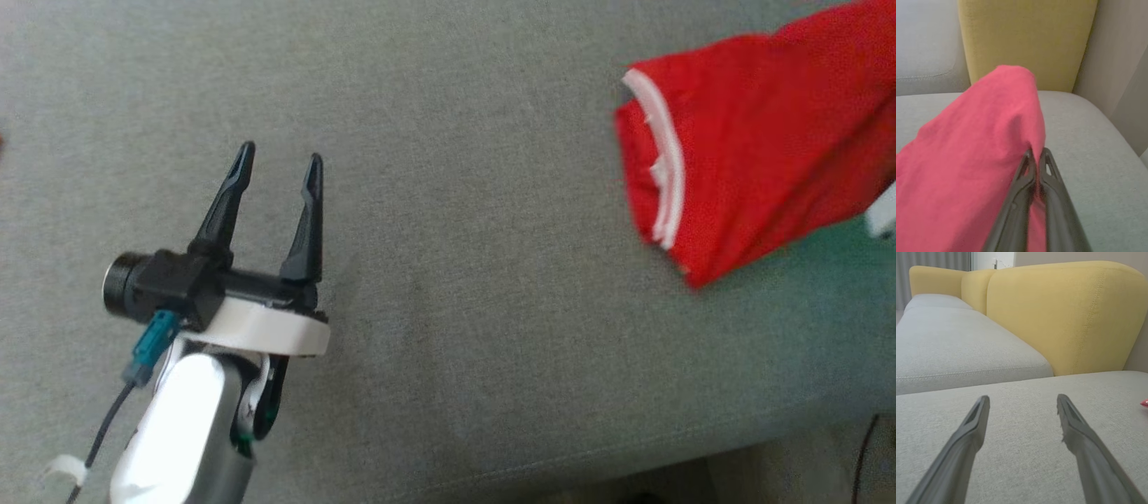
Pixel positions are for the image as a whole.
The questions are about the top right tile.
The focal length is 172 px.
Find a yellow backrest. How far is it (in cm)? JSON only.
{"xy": [1028, 35], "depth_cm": 38.1}
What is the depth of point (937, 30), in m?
0.627
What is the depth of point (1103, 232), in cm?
18.8
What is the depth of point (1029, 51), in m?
0.409
